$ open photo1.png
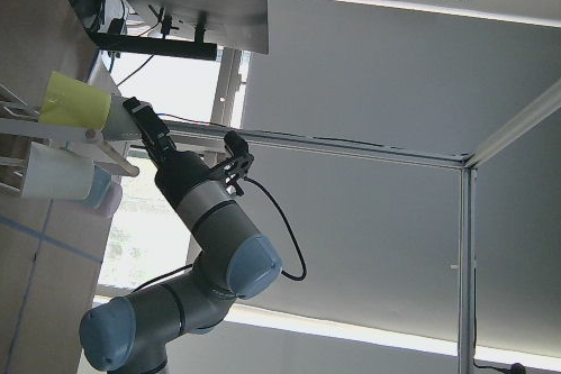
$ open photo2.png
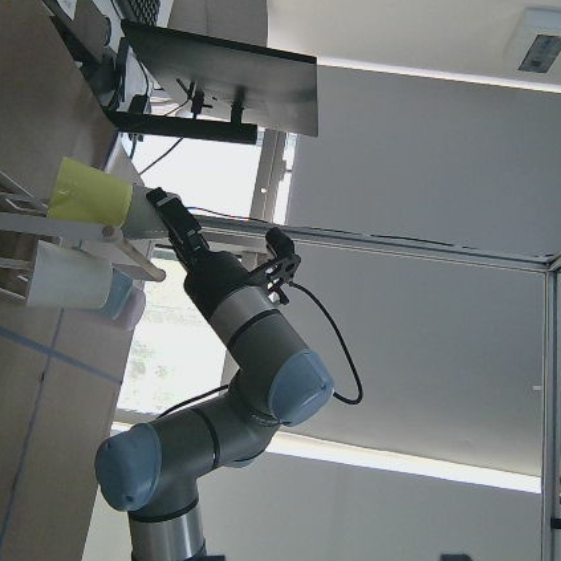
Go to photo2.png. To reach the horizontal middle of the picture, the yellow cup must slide right.
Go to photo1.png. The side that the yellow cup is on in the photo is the left.
